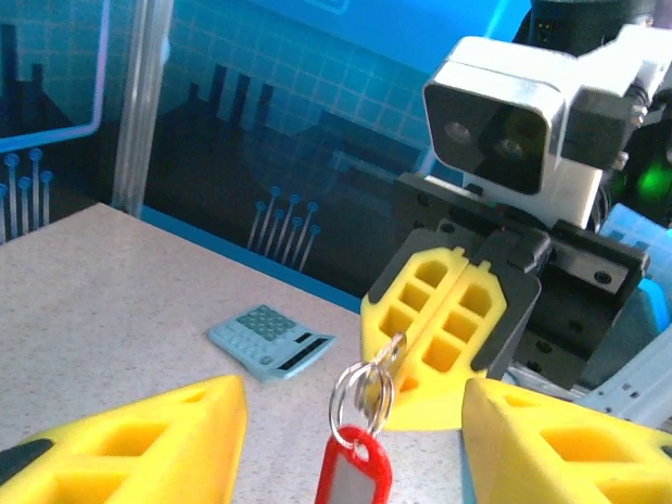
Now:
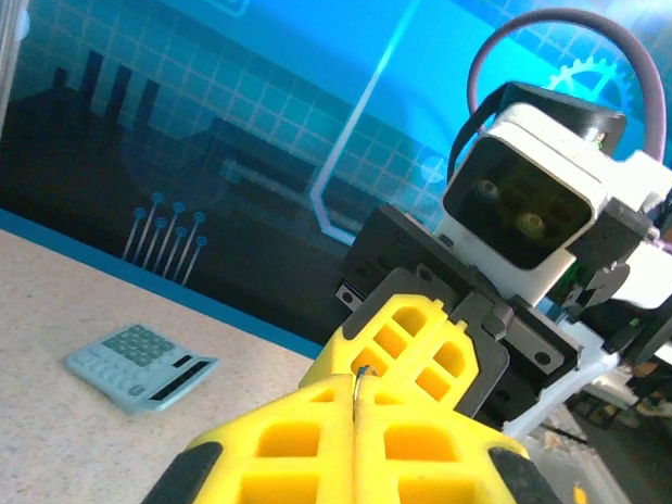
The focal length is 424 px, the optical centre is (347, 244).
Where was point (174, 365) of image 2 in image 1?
[296, 341]
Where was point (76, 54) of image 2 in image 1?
[205, 70]
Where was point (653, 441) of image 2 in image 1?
out of view
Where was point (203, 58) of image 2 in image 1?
[311, 57]
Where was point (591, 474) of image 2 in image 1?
out of view
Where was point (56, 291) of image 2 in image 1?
[197, 276]
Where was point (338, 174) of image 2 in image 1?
hidden
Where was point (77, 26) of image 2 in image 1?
[205, 45]
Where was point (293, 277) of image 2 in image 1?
hidden
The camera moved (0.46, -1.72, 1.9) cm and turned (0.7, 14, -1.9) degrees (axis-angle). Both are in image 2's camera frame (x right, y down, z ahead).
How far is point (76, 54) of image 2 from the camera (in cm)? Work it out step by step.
Same point in image 1: (205, 70)
Lens distortion: small
With the camera's turn undone = (205, 70) rotated by (-0.7, -14, 1.9) degrees = (85, 48)
Shift in x = 85 - 76 = 9 px, too small to triangulate
Depth: about 61.2 cm
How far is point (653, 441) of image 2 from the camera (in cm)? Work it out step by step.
Same point in image 1: out of view, so can't triangulate
Depth: about 311.1 cm
